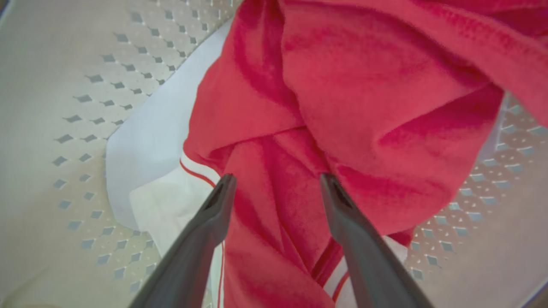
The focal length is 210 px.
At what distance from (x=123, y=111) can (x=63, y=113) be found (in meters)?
0.040

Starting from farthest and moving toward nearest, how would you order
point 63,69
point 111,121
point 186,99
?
1. point 186,99
2. point 111,121
3. point 63,69

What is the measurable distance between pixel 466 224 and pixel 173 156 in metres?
0.210

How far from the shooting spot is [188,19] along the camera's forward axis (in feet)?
0.475

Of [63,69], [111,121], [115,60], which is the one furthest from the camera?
[111,121]

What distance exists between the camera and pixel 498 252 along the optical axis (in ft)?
0.332

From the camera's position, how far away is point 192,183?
0.167m

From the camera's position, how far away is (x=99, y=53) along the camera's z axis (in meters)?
0.114

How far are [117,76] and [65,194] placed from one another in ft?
0.266

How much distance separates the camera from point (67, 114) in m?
0.118

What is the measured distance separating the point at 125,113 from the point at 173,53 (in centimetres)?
5.8

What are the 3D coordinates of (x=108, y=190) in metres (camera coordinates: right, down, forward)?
(-0.125, 0.021, 0.153)

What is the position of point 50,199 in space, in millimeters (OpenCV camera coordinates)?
(-131, 21, 116)

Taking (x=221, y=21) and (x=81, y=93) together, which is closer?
(x=81, y=93)

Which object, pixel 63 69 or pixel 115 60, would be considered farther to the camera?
pixel 115 60

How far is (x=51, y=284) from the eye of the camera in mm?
99

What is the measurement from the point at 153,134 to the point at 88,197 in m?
0.063

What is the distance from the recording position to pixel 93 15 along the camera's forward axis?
9.9 cm

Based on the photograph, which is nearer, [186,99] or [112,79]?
[112,79]

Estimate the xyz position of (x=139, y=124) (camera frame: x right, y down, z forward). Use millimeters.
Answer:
(-108, -31, 165)

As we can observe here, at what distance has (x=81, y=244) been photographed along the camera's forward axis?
0.121 metres

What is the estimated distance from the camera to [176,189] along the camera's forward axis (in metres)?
0.172

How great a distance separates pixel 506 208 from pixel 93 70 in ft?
0.806
